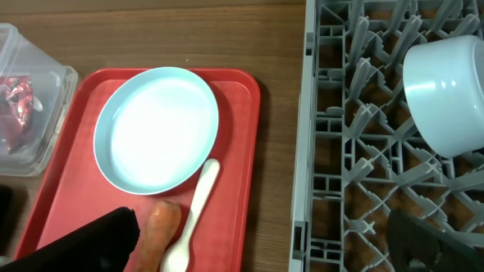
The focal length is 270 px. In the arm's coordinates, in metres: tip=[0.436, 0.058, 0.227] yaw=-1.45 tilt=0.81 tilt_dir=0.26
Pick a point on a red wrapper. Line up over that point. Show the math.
Red wrapper: at (15, 86)
Spot straight below the gripper: (288, 225)
Offset right in the picture ≈ -0.372 m
Offset up in the picture ≈ 0.178 m
Picture right, in the arm's axes = (cos(yaw), sin(yaw)) = (cos(-1.45), sin(-1.45)) = (0.121, -0.993)
Picture up, in the arm's axes = (-sin(yaw), cos(yaw)) = (0.993, 0.121)
Move = offset right × picture right + offset up × picture up = -0.372 × (0.121, -0.993) + 0.178 × (0.993, 0.121) = (0.132, 0.391) m
Goal = tip + move = (0.436, 0.058) + (0.132, 0.391) = (0.568, 0.449) m
Length of the move = √(0.132² + 0.391²) = 0.413 m
Lined up before moving (within 0.02 m)? 0.413 ≥ 0.02, so no
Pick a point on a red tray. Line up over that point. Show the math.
Red tray: at (77, 197)
Spot straight below the gripper: (288, 225)
Offset right in the picture ≈ -0.292 m
Offset up in the picture ≈ 0.032 m
Picture right, in the arm's axes = (cos(yaw), sin(yaw)) = (cos(-1.45), sin(-1.45)) = (0.121, -0.993)
Picture up, in the arm's axes = (-sin(yaw), cos(yaw)) = (0.993, 0.121)
Move = offset right × picture right + offset up × picture up = -0.292 × (0.121, -0.993) + 0.032 × (0.993, 0.121) = (-0.004, 0.294) m
Goal = tip + move = (0.436, 0.058) + (-0.004, 0.294) = (0.432, 0.352) m
Length of the move = √((-0.004)² + 0.294²) = 0.294 m
Lined up before moving (within 0.02 m)? 0.294 ≥ 0.02, so no
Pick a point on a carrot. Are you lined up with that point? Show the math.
Carrot: at (165, 215)
Spot straight below the gripper: (288, 225)
Offset right in the picture ≈ -0.137 m
Offset up in the picture ≈ 0.009 m
Picture right, in the arm's axes = (cos(yaw), sin(yaw)) = (cos(-1.45), sin(-1.45)) = (0.121, -0.993)
Picture up, in the arm's axes = (-sin(yaw), cos(yaw)) = (0.993, 0.121)
Move = offset right × picture right + offset up × picture up = -0.137 × (0.121, -0.993) + 0.009 × (0.993, 0.121) = (-0.008, 0.137) m
Goal = tip + move = (0.436, 0.058) + (-0.008, 0.137) = (0.428, 0.195) m
Length of the move = √((-0.008)² + 0.137²) = 0.137 m
Lined up (within 0.02 m)? 0.137 ≥ 0.02, so no
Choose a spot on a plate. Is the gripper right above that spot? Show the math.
Plate: at (157, 123)
Spot straight below the gripper: (288, 225)
Offset right in the picture ≈ -0.182 m
Offset up in the picture ≈ 0.136 m
Picture right, in the arm's axes = (cos(yaw), sin(yaw)) = (cos(-1.45), sin(-1.45)) = (0.121, -0.993)
Picture up, in the arm's axes = (-sin(yaw), cos(yaw)) = (0.993, 0.121)
Move = offset right × picture right + offset up × picture up = -0.182 × (0.121, -0.993) + 0.136 × (0.993, 0.121) = (0.113, 0.197) m
Goal = tip + move = (0.436, 0.058) + (0.113, 0.197) = (0.549, 0.255) m
Length of the move = √(0.113² + 0.197²) = 0.227 m
Lined up (within 0.02 m)? 0.227 ≥ 0.02, so no
